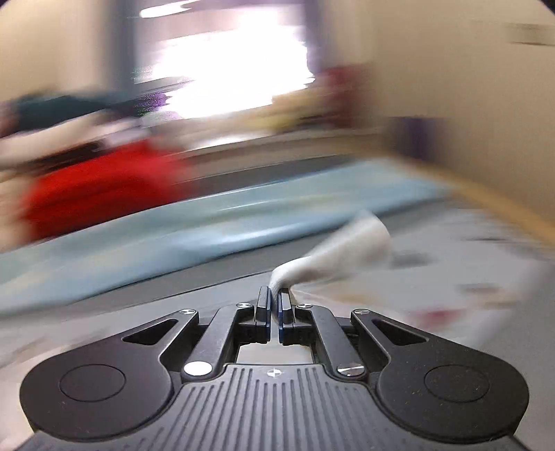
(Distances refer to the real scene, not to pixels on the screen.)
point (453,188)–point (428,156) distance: 463 millimetres
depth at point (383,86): 1159 millimetres
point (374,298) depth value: 387 millimetres
